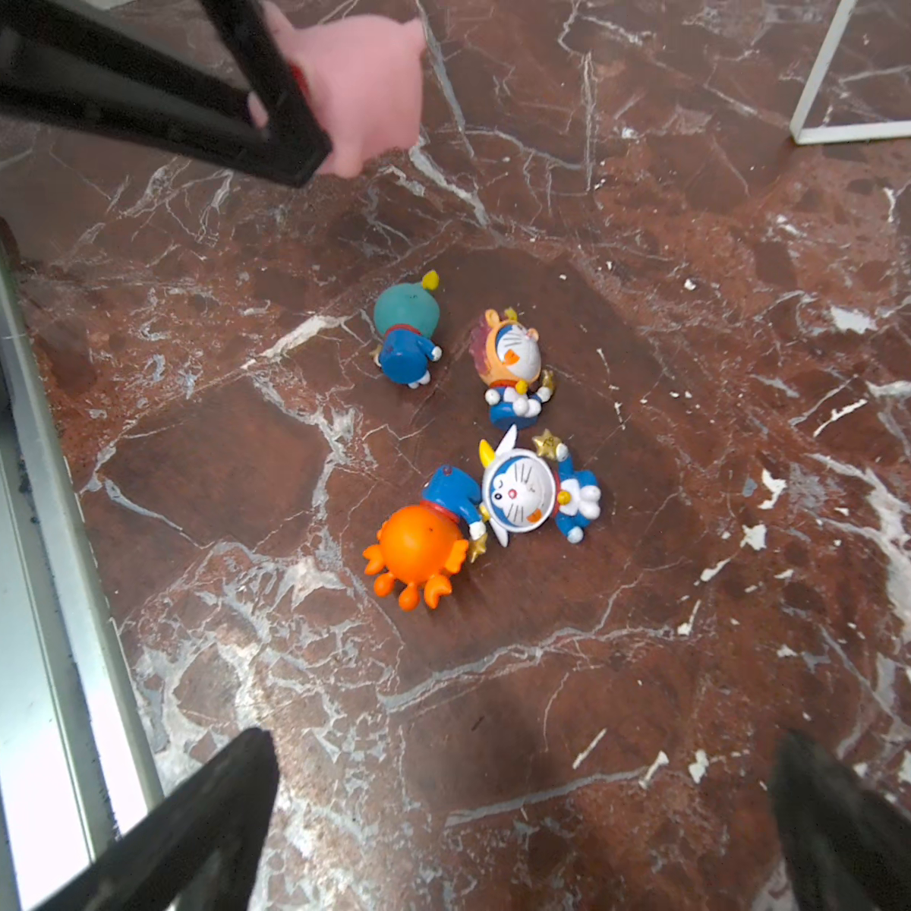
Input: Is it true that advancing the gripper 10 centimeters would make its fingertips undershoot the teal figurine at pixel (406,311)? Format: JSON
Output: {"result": true}
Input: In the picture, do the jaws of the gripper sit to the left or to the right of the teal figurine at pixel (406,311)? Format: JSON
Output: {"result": "right"}
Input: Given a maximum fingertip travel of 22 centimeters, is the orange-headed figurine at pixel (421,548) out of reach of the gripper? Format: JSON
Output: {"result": false}
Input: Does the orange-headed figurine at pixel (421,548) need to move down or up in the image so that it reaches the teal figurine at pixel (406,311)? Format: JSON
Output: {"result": "up"}
